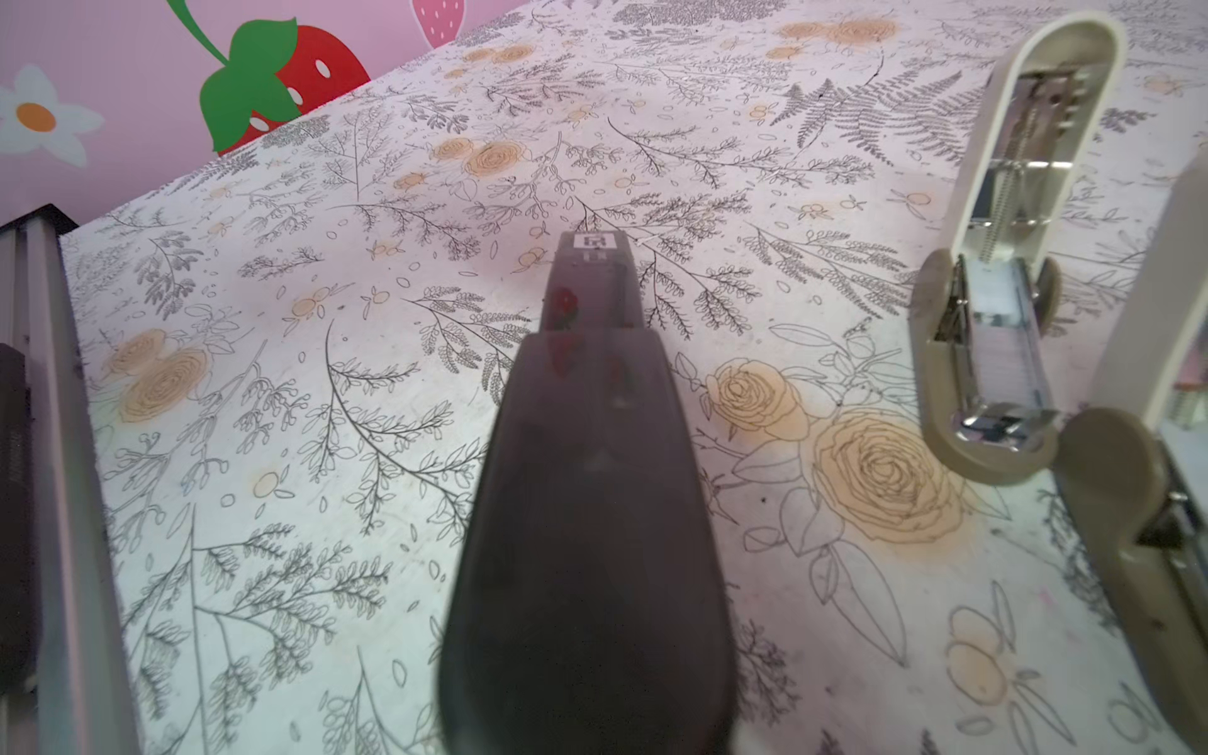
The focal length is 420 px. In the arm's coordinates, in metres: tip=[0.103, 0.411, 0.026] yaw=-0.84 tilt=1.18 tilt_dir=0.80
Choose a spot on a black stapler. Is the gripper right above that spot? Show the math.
Black stapler: at (589, 648)
Going straight down, the gripper lands at: (604, 626)
Gap right in the image ≈ 0.009 m (measured parallel to the ground, though from here the point appears left of the landing spot)
Gap up in the image ≈ -0.015 m
Image right, in the arm's axes = (cos(yaw), sin(yaw)) = (cos(-0.84), sin(-0.84)) = (0.667, -0.745)
Image up, in the arm's axes = (-sin(yaw), cos(yaw)) = (0.745, 0.667)
Move = gap right · image right + gap up · image up = 0.009 · (0.667, -0.745) + (-0.015) · (0.745, 0.667) = (-0.005, -0.017) m
Goal = tip + move = (0.103, 0.411) + (-0.005, -0.017) = (0.098, 0.394) m
Length of the move = √((-0.005)² + (-0.017)²) = 0.018 m
Lined up (within 0.02 m)? 0.018 < 0.02, so yes
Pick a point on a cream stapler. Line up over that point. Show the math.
Cream stapler: at (988, 287)
Going straight down, the gripper lands at: (604, 626)
Gap right in the image ≈ 0.119 m
Gap up in the image ≈ 0.072 m
Image right, in the arm's axes = (cos(yaw), sin(yaw)) = (cos(-0.84), sin(-0.84)) = (0.667, -0.745)
Image up, in the arm's axes = (-sin(yaw), cos(yaw)) = (0.745, 0.667)
Move = gap right · image right + gap up · image up = 0.119 · (0.667, -0.745) + 0.072 · (0.745, 0.667) = (0.133, -0.041) m
Goal = tip + move = (0.103, 0.411) + (0.133, -0.041) = (0.236, 0.370) m
Length of the move = √(0.133² + (-0.041)²) = 0.139 m
Lined up before the move (within 0.02 m)? 0.139 ≥ 0.02, so no
